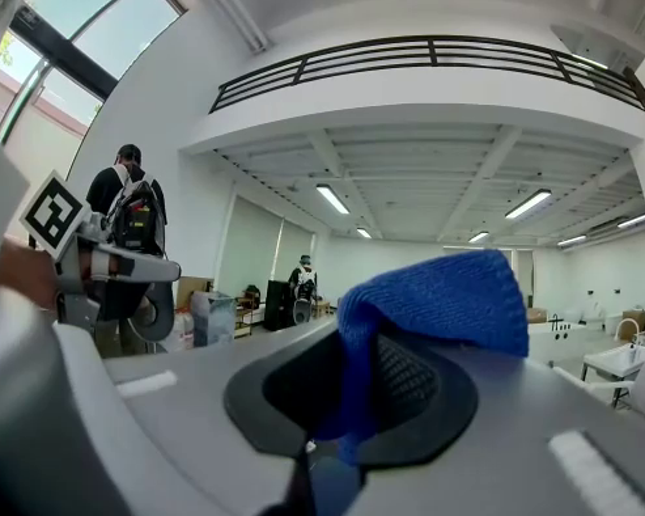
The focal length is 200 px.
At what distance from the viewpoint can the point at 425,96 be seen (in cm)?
98.6

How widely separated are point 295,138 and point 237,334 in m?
3.20

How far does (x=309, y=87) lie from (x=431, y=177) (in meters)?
1.89

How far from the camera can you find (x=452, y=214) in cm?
342.9

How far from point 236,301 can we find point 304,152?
2.37 meters

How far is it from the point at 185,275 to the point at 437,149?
3717mm

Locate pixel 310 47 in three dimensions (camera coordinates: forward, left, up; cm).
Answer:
(187.6, 32.0, 289.3)

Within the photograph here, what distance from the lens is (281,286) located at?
4181 mm

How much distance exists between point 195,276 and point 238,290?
105.5 centimetres

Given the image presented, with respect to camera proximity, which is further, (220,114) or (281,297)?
(281,297)

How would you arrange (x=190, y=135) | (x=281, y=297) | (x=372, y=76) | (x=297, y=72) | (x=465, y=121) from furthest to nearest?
(x=281, y=297)
(x=190, y=135)
(x=297, y=72)
(x=372, y=76)
(x=465, y=121)

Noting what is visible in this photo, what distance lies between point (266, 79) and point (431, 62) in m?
2.05

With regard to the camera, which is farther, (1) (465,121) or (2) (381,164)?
(2) (381,164)

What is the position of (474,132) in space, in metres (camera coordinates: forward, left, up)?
(1.320, -1.457, 1.197)

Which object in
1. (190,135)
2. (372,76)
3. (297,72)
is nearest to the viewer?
(372,76)

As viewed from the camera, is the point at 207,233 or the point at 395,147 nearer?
the point at 395,147

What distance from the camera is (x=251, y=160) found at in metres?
2.85

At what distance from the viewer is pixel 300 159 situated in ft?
8.45

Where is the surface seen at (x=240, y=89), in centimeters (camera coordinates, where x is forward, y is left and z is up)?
(217.1, 129.4, 230.1)

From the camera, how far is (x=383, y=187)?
3014 millimetres

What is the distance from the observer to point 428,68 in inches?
38.87

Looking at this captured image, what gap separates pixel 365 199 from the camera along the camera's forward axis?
12.039 ft

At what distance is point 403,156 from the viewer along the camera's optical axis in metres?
2.03
